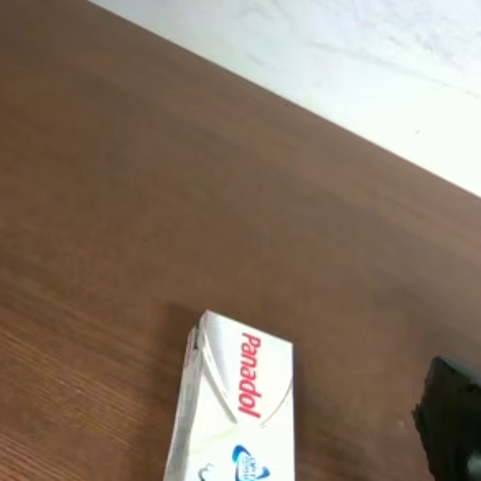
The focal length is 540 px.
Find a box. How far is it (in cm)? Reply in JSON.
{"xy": [229, 457], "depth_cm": 22.3}
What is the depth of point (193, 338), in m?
0.276
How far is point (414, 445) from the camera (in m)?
0.299
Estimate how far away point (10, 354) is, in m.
0.253
